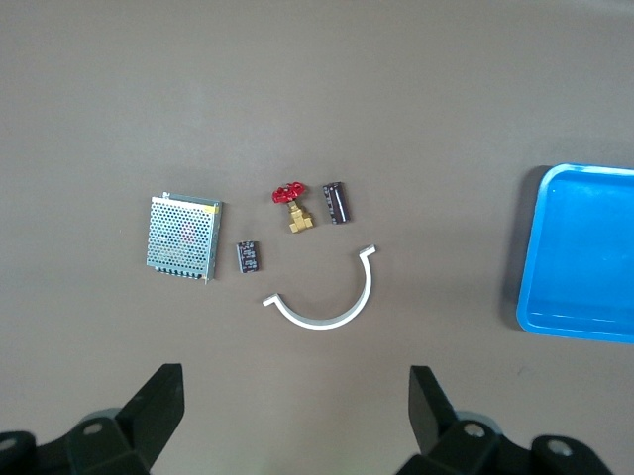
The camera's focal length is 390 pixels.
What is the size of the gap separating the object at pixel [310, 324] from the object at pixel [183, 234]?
8.7 cm
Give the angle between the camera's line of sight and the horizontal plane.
81 deg
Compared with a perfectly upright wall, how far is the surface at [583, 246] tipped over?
90 deg
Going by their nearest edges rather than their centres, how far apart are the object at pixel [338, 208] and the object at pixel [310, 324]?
5.6 cm
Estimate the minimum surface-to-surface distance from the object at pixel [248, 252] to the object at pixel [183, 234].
3.0 cm
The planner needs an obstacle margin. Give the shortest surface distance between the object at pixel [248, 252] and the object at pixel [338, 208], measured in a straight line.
12.6 cm
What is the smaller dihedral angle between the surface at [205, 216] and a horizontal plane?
4 deg
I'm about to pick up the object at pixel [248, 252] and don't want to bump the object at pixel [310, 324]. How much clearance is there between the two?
4.7 cm
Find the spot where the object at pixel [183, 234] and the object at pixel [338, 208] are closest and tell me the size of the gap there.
15.9 cm
